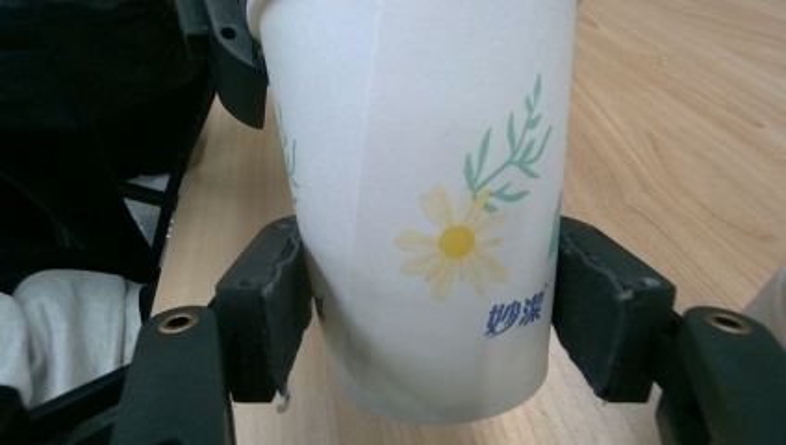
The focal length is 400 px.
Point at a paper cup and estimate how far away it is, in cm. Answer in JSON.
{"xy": [421, 86], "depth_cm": 6.2}
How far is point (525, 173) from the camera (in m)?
0.069
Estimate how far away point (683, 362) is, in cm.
6.1
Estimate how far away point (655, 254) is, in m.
0.210
